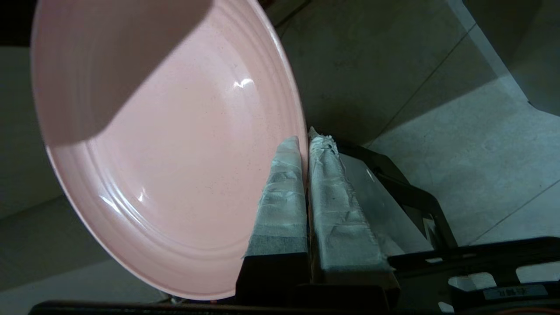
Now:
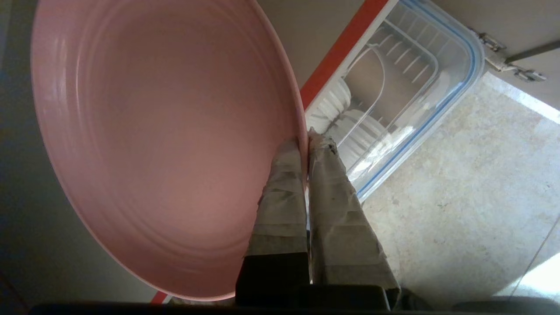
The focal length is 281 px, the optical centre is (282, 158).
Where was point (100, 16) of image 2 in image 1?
out of view
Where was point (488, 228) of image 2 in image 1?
[365, 91]
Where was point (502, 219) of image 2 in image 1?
[378, 85]
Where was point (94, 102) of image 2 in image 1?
out of view
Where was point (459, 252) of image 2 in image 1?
[338, 109]
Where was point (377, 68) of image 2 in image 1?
out of view
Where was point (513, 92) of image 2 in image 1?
out of view
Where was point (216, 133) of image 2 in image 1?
out of view
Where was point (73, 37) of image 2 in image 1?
out of view
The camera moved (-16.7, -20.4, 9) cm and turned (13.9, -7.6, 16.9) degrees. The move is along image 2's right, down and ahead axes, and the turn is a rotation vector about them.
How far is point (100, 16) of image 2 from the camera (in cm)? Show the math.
Match in image 1: out of view, so can't triangulate
Depth by eye ≈ 16.0 cm
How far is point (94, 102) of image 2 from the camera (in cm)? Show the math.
Match in image 1: out of view, so can't triangulate
Depth by eye ≈ 18.2 cm
